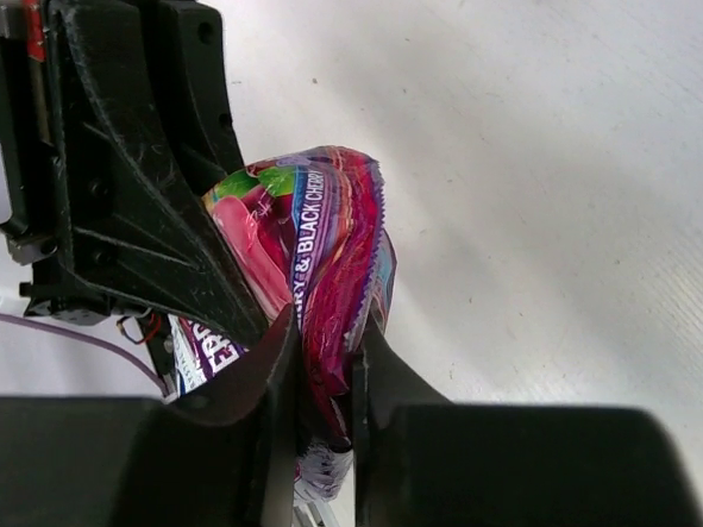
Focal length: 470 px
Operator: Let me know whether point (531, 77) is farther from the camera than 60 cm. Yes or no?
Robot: no
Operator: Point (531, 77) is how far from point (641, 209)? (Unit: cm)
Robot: 12.4
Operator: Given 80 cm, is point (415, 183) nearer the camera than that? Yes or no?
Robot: yes
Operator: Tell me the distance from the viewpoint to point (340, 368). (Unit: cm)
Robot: 12.7
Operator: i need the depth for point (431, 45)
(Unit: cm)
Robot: 38.9
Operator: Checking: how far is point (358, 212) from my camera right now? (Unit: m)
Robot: 0.147
